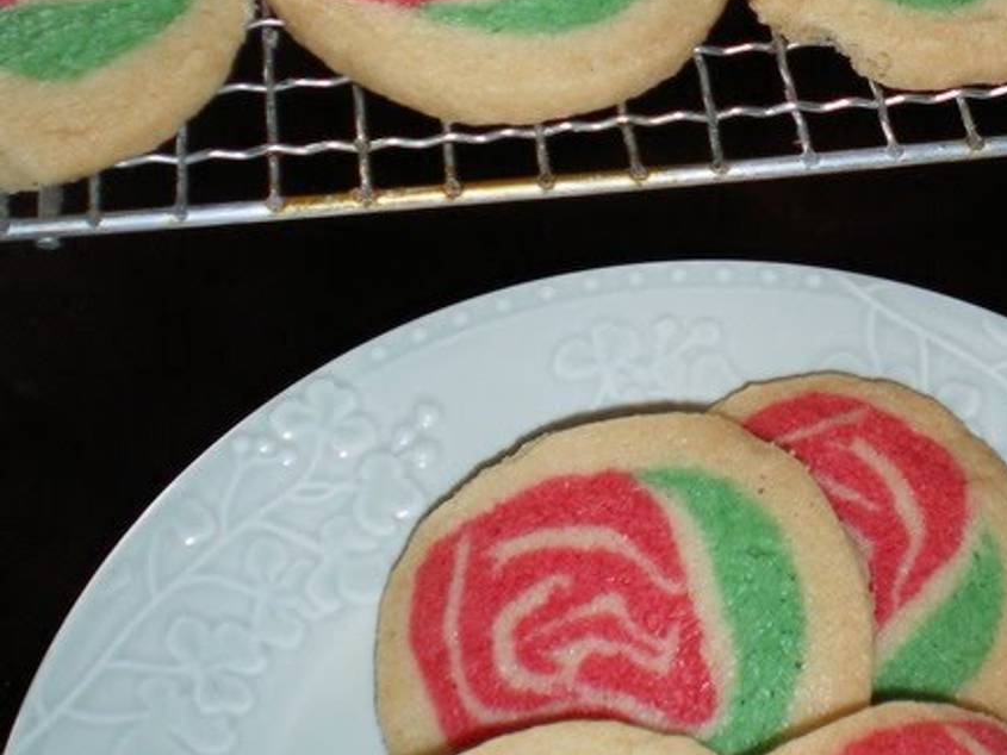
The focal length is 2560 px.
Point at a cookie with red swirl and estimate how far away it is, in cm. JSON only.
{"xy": [625, 594], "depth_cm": 36.3}
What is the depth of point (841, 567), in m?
0.360
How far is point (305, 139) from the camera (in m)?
0.427
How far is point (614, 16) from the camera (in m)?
0.376
